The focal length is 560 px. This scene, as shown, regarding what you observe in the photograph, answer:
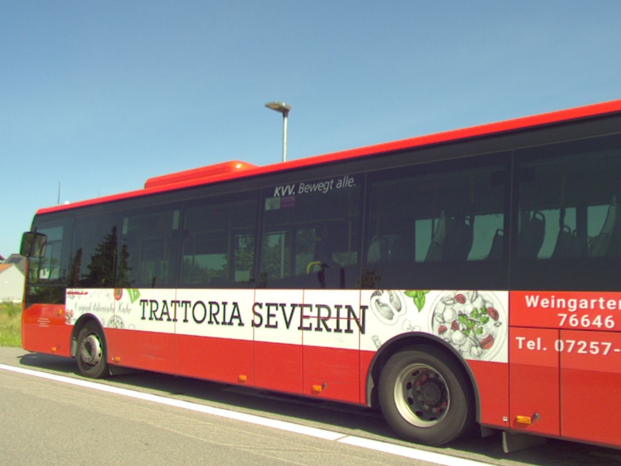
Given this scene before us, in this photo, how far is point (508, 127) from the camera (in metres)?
4.87

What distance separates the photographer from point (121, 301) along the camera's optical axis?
8430 millimetres

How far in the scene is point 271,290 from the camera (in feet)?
21.3

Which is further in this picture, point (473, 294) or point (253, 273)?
point (253, 273)

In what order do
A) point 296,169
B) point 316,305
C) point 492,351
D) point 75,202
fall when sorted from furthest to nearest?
1. point 75,202
2. point 296,169
3. point 316,305
4. point 492,351

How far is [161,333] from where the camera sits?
7.75m

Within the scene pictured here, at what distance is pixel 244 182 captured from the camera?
7.13m

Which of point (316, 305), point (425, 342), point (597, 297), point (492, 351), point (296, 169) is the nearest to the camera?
point (597, 297)

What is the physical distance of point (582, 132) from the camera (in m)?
4.70

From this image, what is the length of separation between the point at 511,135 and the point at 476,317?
5.18 ft

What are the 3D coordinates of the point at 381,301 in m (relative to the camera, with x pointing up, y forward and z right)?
(-0.66, 5.56, 0.70)

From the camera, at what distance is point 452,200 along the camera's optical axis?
24.8 feet

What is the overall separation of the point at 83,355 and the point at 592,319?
305 inches

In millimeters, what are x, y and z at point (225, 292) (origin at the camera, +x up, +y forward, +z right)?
(-728, 6986, -1073)

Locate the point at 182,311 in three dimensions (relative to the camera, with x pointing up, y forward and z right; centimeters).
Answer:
(-103, 749, -174)

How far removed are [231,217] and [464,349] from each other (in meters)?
5.87

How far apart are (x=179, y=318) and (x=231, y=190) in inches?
72.9

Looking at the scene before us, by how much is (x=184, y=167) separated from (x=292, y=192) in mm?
2303

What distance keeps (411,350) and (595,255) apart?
7.27 ft

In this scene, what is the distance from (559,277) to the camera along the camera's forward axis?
4593mm

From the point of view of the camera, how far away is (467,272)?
15.9 feet

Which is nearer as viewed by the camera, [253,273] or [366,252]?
[366,252]

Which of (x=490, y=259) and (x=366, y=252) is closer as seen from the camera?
(x=490, y=259)
